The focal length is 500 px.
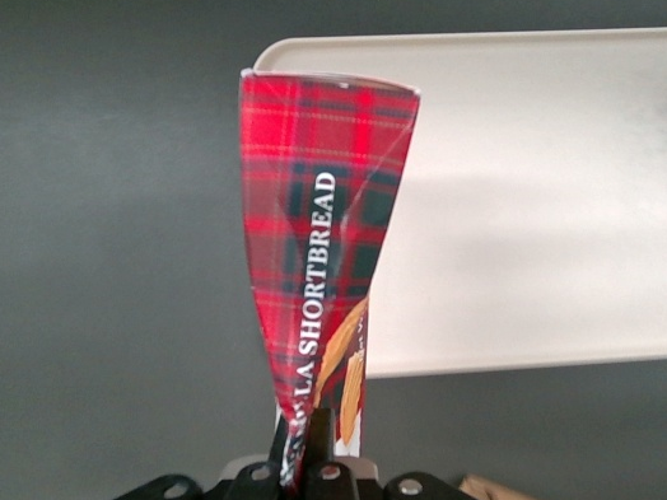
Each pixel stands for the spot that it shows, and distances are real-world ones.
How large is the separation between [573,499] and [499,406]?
0.123m

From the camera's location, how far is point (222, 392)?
0.415 metres

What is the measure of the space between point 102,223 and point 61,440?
0.194 metres

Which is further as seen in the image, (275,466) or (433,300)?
(433,300)

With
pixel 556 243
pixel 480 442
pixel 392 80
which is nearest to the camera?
pixel 392 80

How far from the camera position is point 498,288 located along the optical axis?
40.8 centimetres

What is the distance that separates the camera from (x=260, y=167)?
0.377ft

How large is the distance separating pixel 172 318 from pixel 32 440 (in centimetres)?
16.6

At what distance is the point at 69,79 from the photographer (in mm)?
373

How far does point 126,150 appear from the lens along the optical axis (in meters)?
0.382

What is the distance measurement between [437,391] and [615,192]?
220 mm

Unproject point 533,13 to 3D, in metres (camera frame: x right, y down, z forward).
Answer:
(0.150, -0.177, 0.375)

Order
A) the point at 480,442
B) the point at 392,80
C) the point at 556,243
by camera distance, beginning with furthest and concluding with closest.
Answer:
1. the point at 480,442
2. the point at 556,243
3. the point at 392,80

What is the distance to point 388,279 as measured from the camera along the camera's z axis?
15.88 inches

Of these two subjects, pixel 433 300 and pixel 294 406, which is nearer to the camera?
pixel 294 406

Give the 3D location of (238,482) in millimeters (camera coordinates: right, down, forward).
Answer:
(-22, 54, 112)

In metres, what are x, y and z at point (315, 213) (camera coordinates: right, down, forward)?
(-0.004, -0.008, 0.114)

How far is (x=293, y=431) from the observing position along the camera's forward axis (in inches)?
4.72

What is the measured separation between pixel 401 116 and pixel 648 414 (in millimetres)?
451

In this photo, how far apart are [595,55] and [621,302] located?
0.201 metres

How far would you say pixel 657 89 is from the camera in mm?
386

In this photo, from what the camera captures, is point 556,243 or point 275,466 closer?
point 275,466

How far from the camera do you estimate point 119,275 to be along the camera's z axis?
0.397 m
